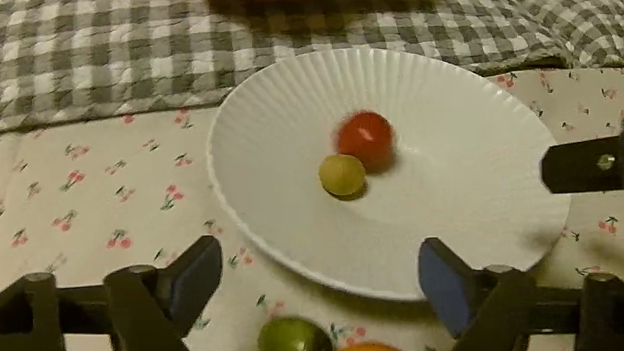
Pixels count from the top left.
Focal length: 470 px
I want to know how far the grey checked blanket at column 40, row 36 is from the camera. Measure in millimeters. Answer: 310 mm
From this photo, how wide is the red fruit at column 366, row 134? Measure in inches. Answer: 1.4 in
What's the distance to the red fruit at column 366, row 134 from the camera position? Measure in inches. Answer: 11.1 in
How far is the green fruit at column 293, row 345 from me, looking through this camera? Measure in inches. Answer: 7.1 in
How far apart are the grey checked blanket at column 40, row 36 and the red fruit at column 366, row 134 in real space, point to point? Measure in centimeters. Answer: 25.4 cm
